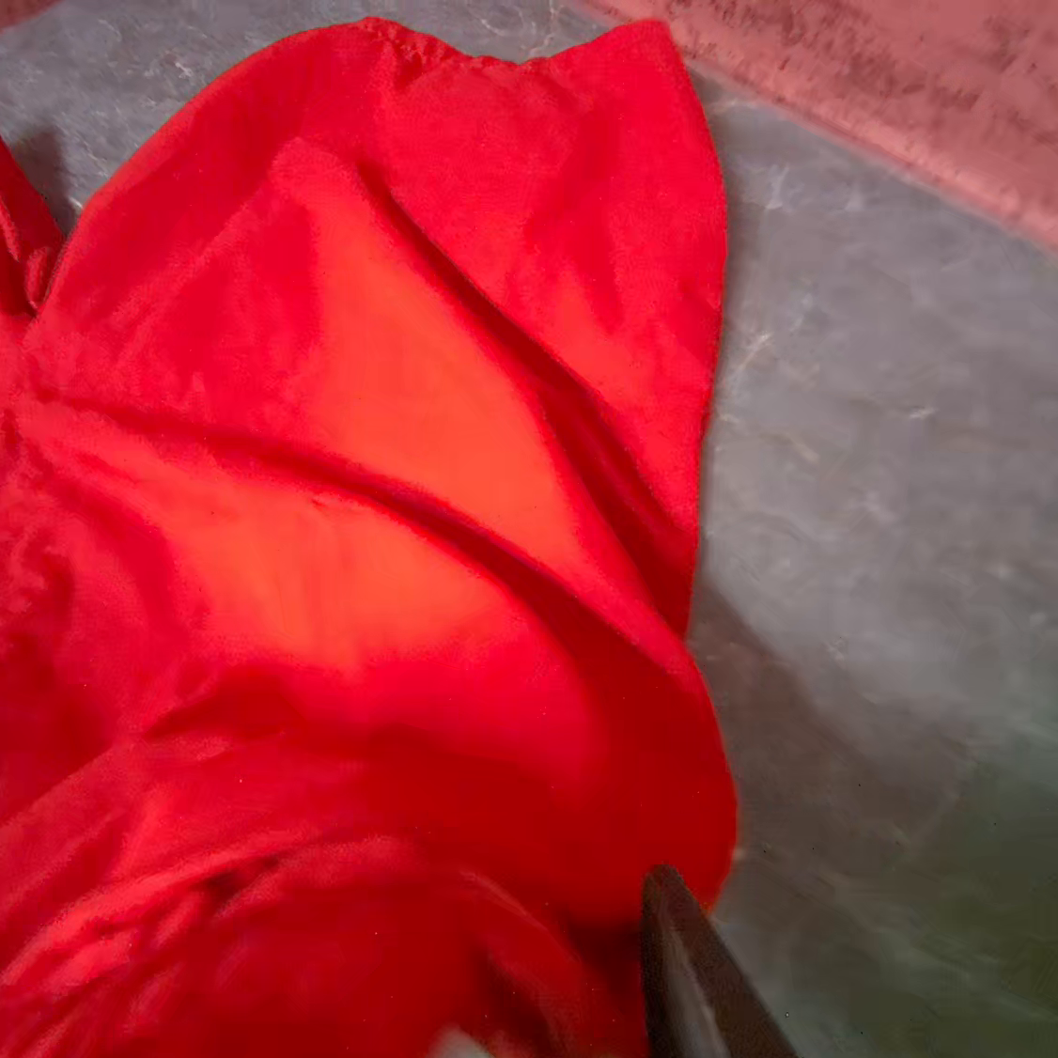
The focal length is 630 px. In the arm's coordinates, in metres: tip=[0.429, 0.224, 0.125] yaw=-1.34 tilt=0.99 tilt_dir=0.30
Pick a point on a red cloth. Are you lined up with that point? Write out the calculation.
Red cloth: at (164, 714)
Spot straight below the gripper: (538, 920)
Gap right in the image ≈ -0.111 m
Gap up in the image ≈ 0.052 m
Image right, in the arm's axes = (cos(yaw), sin(yaw)) = (cos(-1.34), sin(-1.34)) = (0.229, -0.973)
Image up, in the arm's axes = (-sin(yaw), cos(yaw)) = (0.973, 0.229)
Move = gap right × image right + gap up × image up = -0.111 × (0.229, -0.973) + 0.052 × (0.973, 0.229) = (0.025, 0.120) m
Target = tip + move = (0.429, 0.224) + (0.025, 0.120) = (0.454, 0.344) m
Distance to move = √(0.025² + 0.120²) = 0.123 m
Lined up (within 0.02 m)? 0.123 ≥ 0.02, so no
